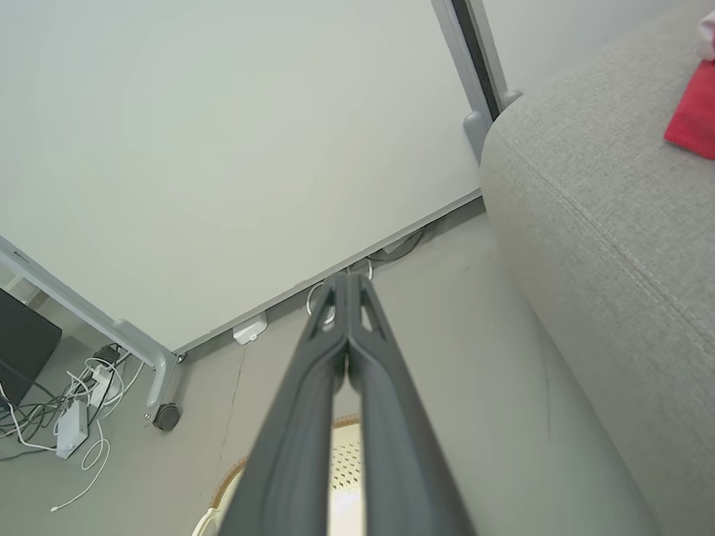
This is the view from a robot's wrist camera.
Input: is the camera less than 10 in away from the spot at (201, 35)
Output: no
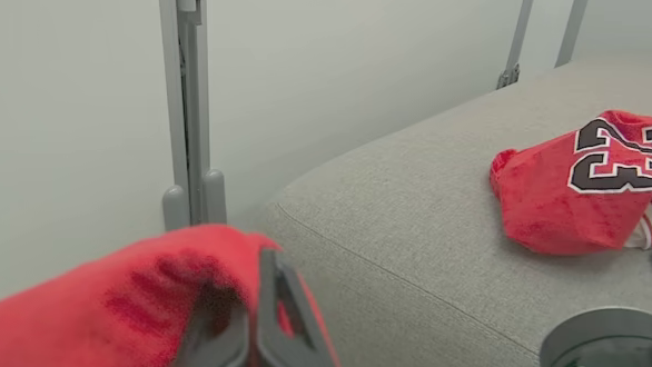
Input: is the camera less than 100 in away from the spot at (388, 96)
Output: yes
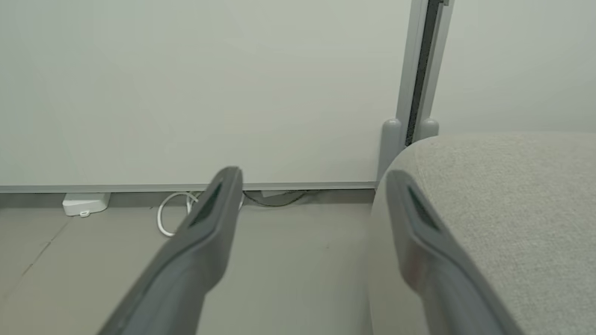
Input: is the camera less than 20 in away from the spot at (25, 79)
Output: no
